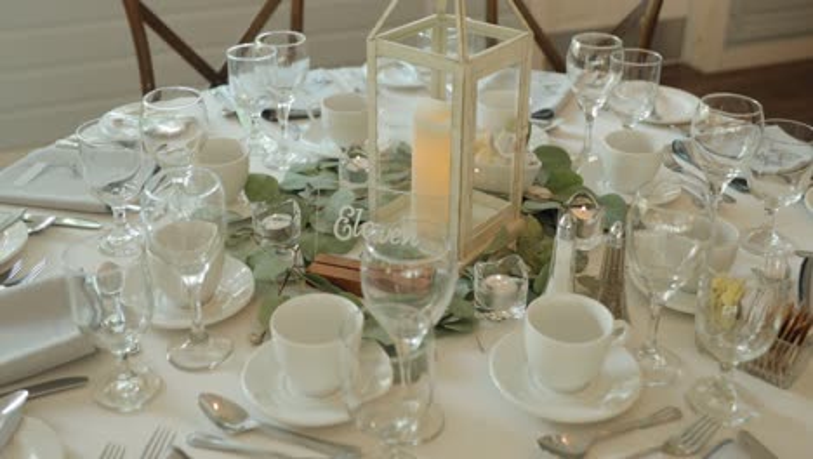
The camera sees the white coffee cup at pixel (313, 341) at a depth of 1.26 m.
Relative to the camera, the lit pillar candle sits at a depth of 1.40 m.
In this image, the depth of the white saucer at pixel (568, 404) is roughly 1.22 m.
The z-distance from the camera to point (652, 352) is 1.30 m.
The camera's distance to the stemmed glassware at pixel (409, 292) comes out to 1.21 m.
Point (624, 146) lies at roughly 1.61 m from the camera.
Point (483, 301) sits 1.36 m from the camera.
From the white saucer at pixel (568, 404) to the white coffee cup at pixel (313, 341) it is 0.24 m.
